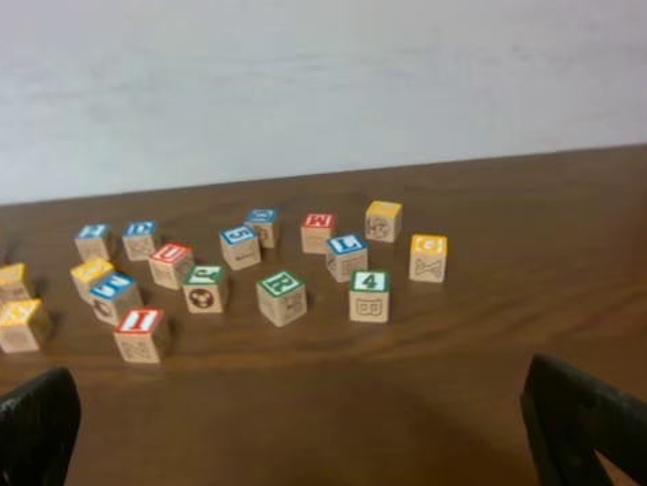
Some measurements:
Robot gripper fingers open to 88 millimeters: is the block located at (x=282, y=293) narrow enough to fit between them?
Yes

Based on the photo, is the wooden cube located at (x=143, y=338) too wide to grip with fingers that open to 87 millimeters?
No

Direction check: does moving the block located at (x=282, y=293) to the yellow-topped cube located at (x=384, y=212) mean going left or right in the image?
Right

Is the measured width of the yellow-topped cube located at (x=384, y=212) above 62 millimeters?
No

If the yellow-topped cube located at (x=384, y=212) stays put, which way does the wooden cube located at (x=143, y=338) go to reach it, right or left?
Right

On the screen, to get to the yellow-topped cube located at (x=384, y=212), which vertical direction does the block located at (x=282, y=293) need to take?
Up

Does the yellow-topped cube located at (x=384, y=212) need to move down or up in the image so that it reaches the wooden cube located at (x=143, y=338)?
Down

